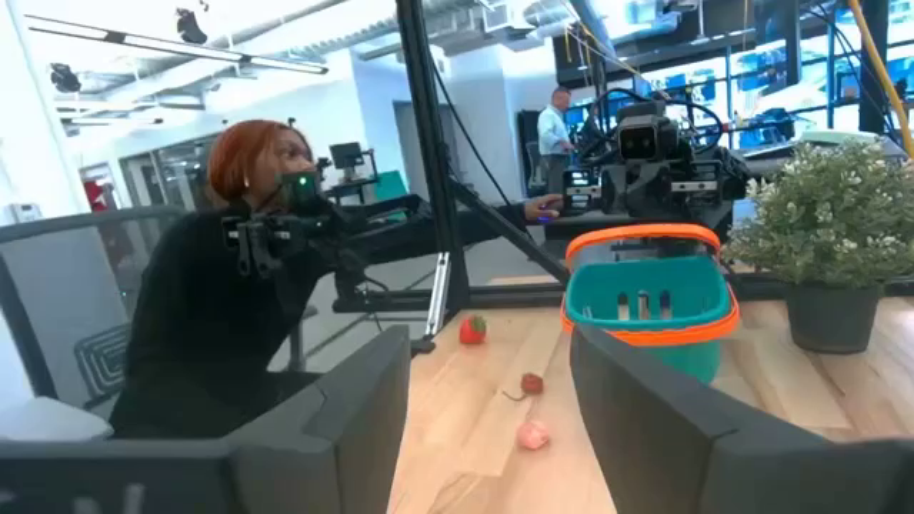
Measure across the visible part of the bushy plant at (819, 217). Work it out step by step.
Actual size ≈ 13.6 cm
Opposite edges: (819, 149), (819, 283)
Apparent size = 283 - 149 = 134 px
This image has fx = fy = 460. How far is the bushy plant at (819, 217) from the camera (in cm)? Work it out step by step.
Depth = focal length × actual size / apparent size = 460 × 13.6 / 134 = 46.7 cm
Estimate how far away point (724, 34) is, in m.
3.73
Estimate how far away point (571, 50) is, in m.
4.17
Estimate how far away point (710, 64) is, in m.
3.69
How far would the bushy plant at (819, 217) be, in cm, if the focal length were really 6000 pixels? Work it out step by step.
Depth = focal length × actual size / apparent size = 6000 × 13.6 / 134 = 609.0 cm
